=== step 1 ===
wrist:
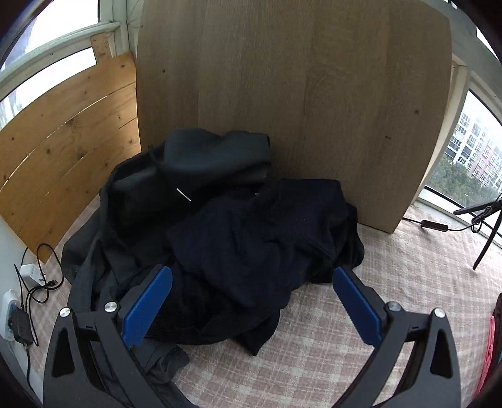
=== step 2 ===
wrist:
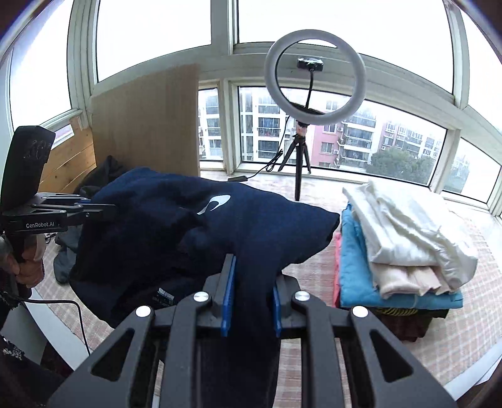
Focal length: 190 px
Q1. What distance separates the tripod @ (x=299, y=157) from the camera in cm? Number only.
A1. 53.8

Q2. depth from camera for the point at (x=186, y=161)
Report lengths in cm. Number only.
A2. 58.3

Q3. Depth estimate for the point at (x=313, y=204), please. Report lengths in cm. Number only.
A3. 52.3

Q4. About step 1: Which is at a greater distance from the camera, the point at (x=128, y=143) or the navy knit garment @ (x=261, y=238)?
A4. point at (x=128, y=143)

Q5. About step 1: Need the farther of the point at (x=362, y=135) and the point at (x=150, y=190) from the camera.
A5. point at (x=362, y=135)

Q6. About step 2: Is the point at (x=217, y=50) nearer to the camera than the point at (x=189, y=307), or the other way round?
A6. point at (x=189, y=307)

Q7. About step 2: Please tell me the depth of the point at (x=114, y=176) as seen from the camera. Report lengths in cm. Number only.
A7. 56.8

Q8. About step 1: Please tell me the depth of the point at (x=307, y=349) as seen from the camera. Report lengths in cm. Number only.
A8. 16.4

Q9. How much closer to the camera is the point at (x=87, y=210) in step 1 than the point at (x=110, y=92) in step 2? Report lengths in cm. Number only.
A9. 19.4

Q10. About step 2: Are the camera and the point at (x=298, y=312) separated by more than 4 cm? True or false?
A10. True.

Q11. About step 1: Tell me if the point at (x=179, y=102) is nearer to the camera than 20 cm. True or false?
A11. False.

